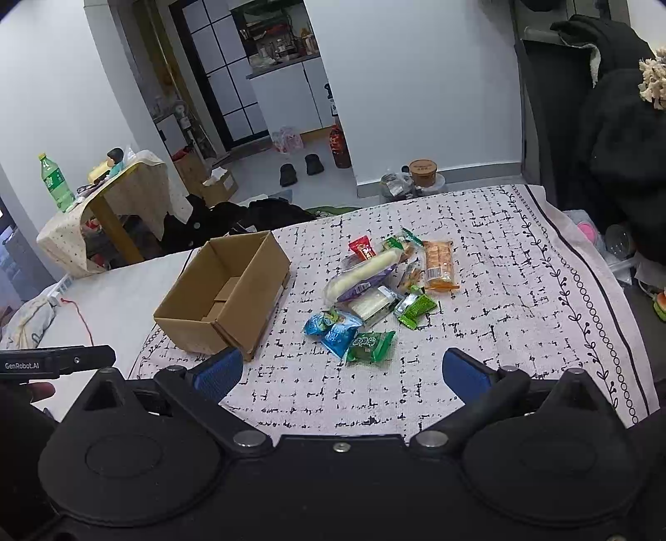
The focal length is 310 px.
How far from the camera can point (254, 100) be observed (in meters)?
2.812

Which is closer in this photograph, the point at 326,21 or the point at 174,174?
the point at 326,21

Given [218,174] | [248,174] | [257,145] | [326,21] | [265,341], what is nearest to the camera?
[265,341]

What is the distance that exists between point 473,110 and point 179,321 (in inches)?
59.27

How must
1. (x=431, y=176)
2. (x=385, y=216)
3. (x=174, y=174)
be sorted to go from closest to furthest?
1. (x=385, y=216)
2. (x=431, y=176)
3. (x=174, y=174)

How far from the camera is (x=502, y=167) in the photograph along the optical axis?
4.727ft

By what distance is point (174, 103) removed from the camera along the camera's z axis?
2542 millimetres

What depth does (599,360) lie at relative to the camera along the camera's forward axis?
26.8 cm

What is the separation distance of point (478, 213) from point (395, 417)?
39.8 centimetres

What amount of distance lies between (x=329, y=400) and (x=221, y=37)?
3.428 m

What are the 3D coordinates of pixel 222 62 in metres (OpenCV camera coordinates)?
(-1.233, -2.187, 2.500)

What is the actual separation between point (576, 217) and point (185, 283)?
0.676 m

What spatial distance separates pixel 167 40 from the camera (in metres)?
2.193

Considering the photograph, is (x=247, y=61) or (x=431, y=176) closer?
(x=431, y=176)

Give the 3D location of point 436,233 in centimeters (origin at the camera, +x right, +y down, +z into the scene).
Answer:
(16.5, -7.1, 52.5)

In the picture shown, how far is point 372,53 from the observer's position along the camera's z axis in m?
1.128

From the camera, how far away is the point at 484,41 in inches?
39.84

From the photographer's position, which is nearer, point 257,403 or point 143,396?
point 143,396

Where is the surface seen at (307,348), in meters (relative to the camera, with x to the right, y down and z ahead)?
(-0.050, 0.108, 0.437)

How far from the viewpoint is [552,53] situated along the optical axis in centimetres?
35.0

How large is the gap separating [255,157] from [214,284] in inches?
96.32

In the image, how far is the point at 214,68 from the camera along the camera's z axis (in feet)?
8.329

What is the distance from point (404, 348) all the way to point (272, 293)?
230mm
